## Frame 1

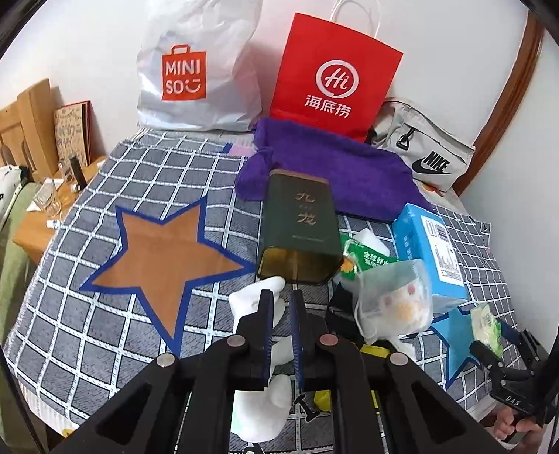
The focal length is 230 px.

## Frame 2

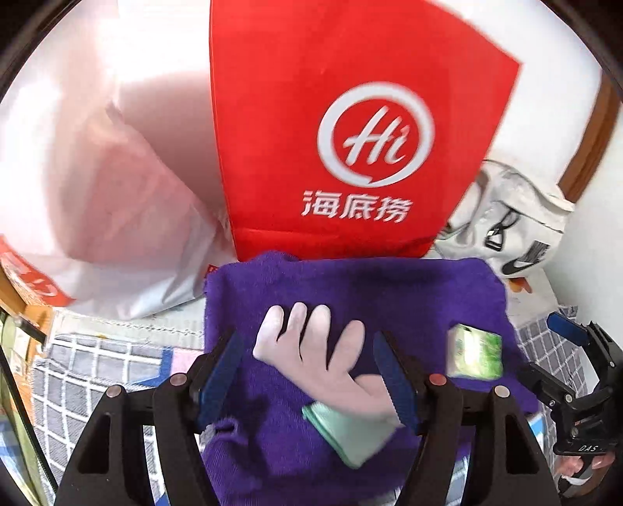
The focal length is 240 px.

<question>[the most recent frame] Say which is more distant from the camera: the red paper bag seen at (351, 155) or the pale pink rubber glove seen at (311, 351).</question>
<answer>pale pink rubber glove</answer>
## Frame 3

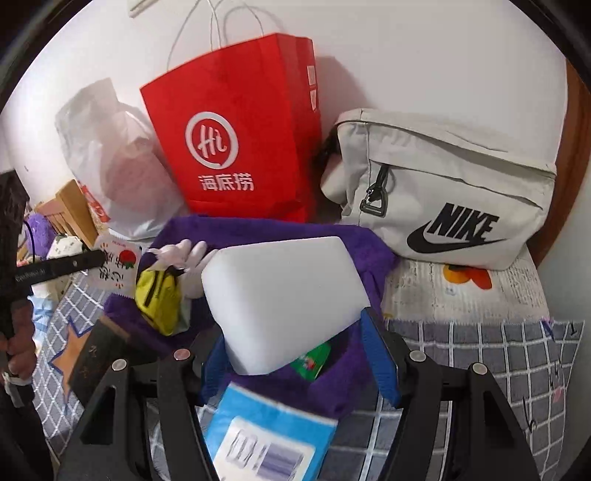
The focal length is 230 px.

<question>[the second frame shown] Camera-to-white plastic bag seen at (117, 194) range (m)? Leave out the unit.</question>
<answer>0.109</answer>
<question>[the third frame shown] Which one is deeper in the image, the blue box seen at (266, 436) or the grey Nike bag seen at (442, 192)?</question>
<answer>grey Nike bag</answer>
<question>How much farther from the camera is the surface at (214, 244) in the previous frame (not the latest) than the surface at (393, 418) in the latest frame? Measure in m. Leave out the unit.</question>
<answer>0.077</answer>
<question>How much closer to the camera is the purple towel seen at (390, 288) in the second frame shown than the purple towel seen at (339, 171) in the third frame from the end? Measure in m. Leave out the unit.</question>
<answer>0.169</answer>
